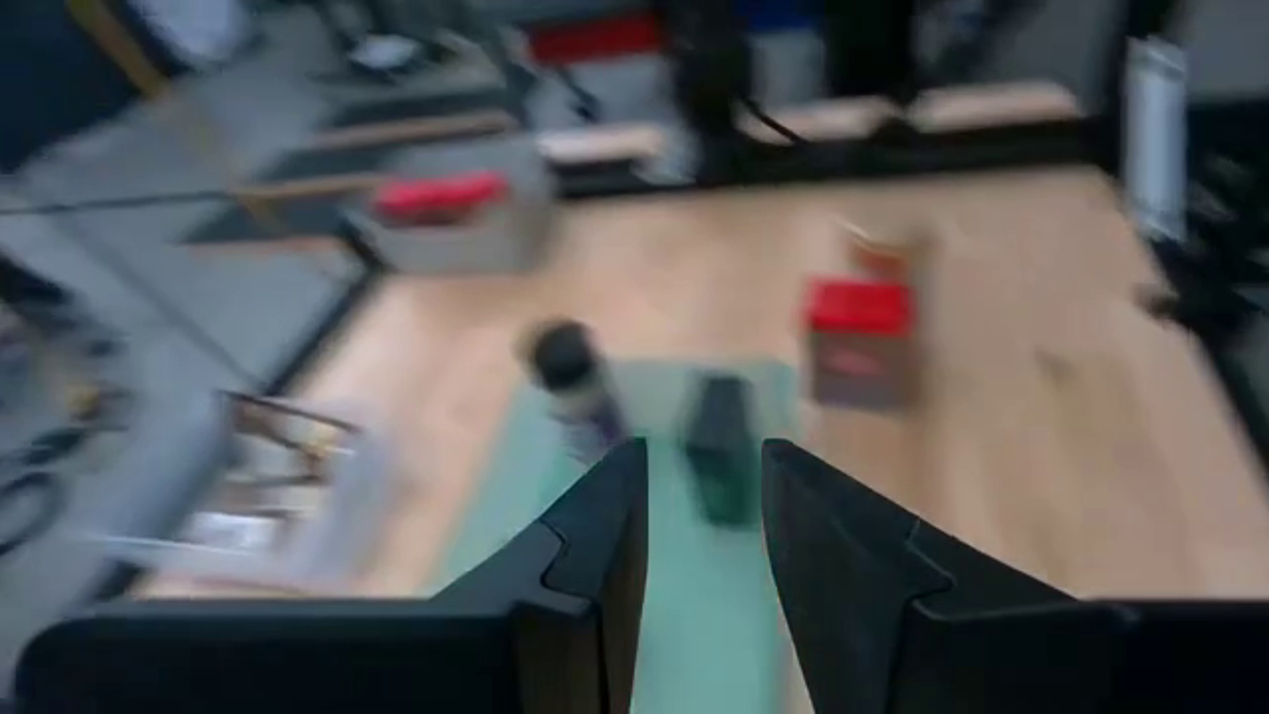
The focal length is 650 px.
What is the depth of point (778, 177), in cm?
67.1
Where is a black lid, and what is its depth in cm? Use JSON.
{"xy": [562, 356], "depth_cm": 38.2}
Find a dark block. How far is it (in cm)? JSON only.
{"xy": [720, 447], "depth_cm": 34.9}
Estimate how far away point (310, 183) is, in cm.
322.9
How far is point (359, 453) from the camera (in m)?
0.459
